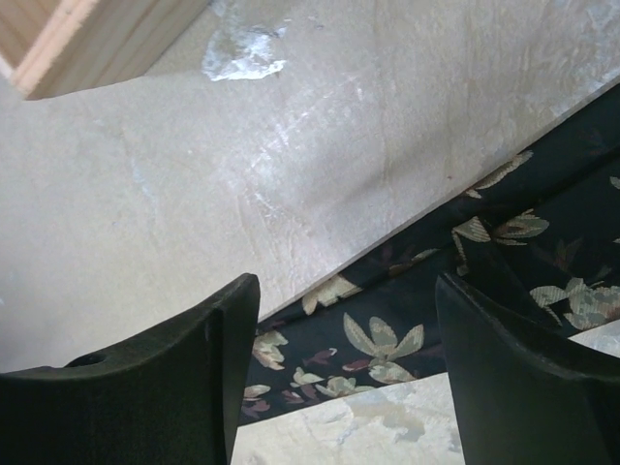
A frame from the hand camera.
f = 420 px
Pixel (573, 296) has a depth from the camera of 137 millimetres.
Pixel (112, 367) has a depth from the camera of 71 millimetres.
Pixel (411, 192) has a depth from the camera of 149 millimetres.
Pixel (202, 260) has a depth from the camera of 209 millimetres.
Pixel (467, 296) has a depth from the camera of 113 millimetres.
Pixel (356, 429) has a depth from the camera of 225 millimetres.
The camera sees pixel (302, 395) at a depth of 219 millimetres.
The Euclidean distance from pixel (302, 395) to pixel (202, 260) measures 86 millimetres.
